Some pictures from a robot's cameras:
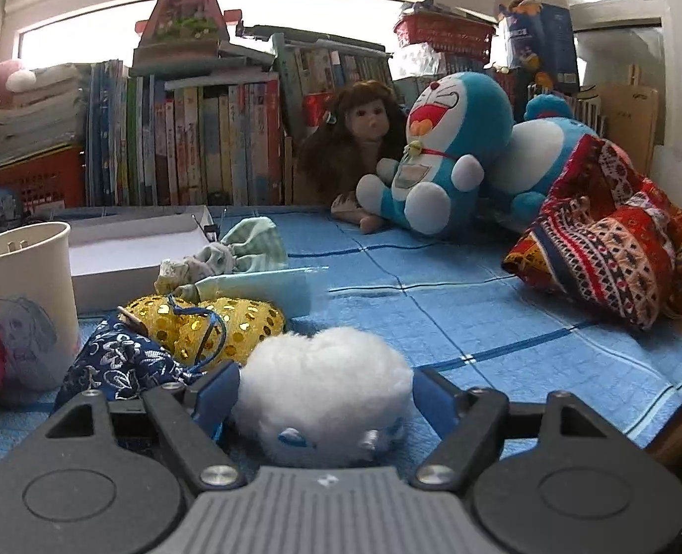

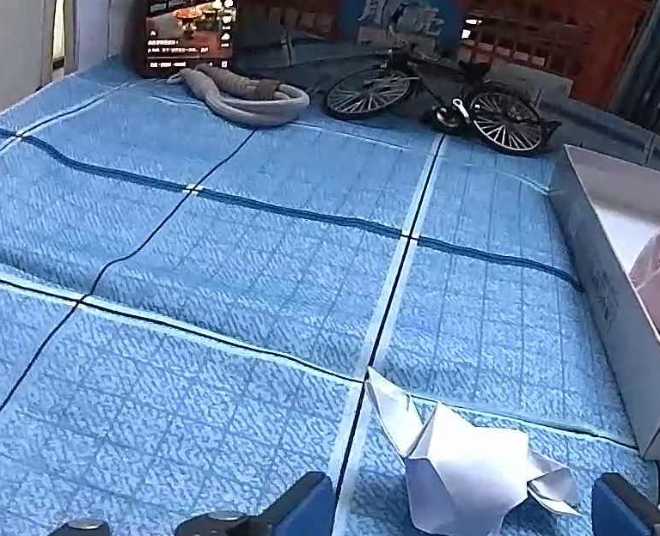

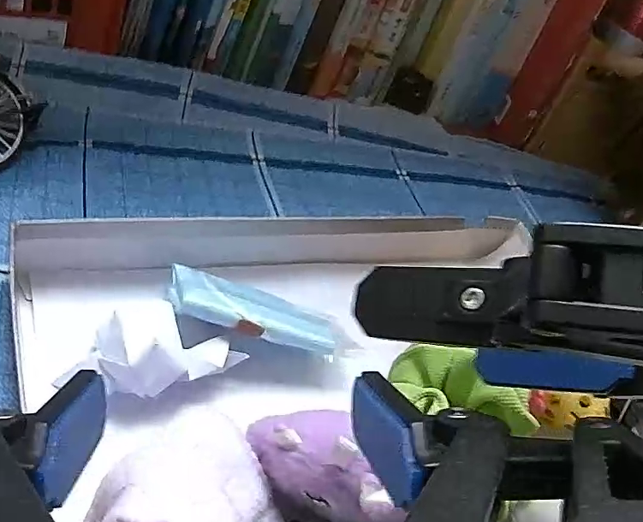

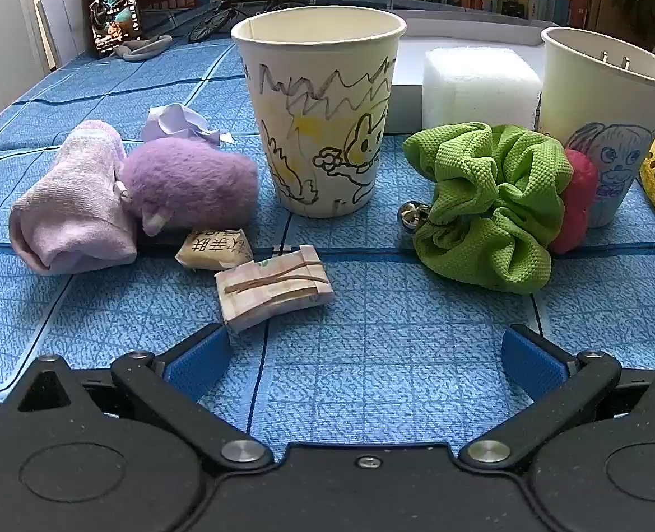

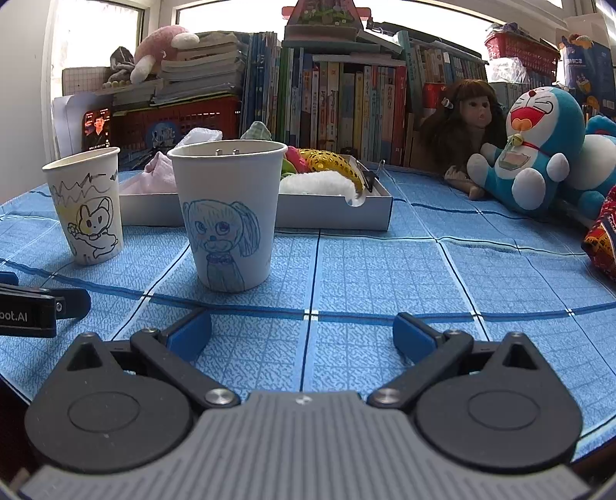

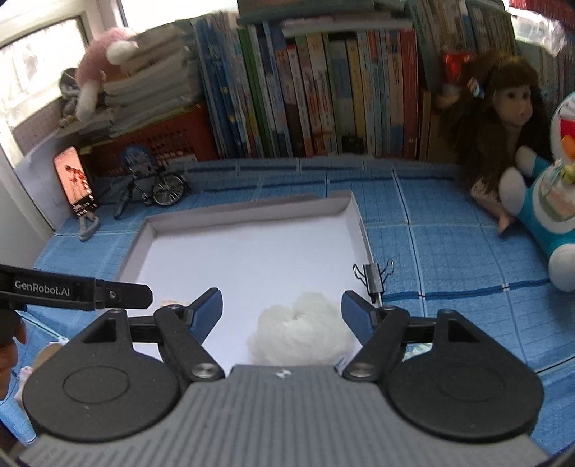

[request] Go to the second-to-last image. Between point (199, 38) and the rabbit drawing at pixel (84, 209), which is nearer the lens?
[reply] rabbit drawing at pixel (84, 209)
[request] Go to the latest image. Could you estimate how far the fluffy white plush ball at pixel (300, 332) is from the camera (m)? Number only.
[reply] 0.200
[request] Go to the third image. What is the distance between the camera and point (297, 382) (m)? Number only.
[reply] 0.286
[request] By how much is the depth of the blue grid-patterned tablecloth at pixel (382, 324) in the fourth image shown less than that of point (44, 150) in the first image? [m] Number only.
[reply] 0.289
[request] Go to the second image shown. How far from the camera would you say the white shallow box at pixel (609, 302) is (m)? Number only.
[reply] 0.257
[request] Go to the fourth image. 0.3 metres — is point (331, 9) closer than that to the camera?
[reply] Yes.
